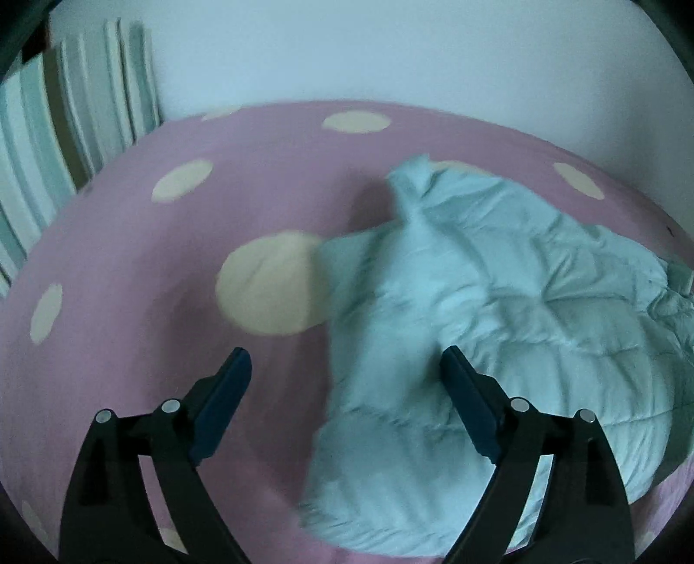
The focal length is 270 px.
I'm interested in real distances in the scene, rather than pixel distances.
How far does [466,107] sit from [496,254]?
45.6 centimetres

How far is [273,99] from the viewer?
514 mm

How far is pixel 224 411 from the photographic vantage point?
0.082 metres

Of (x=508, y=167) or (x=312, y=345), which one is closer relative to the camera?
(x=312, y=345)

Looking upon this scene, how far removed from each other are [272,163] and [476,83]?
444 millimetres

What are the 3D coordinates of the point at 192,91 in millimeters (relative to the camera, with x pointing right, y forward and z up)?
(-434, 514, 535)

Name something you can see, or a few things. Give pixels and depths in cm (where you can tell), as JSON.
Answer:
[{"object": "striped cushion", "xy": [65, 130]}, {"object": "pale mint quilted puffer jacket", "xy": [499, 304], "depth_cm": 15.0}]

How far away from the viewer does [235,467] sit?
11.6 centimetres

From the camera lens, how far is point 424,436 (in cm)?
10.6

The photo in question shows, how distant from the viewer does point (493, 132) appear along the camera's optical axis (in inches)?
14.65

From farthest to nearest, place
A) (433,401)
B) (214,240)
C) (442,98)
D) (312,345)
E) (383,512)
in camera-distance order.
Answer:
(442,98) → (214,240) → (312,345) → (433,401) → (383,512)

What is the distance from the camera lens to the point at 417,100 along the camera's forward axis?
0.453m

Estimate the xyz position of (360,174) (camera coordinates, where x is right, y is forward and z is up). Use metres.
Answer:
(0.015, 0.277, 0.118)

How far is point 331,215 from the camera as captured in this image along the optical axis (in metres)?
0.237

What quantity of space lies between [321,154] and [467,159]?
19.1cm

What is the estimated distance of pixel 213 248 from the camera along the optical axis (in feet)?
0.715

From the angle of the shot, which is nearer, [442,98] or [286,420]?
[286,420]

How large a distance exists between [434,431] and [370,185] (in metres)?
0.232
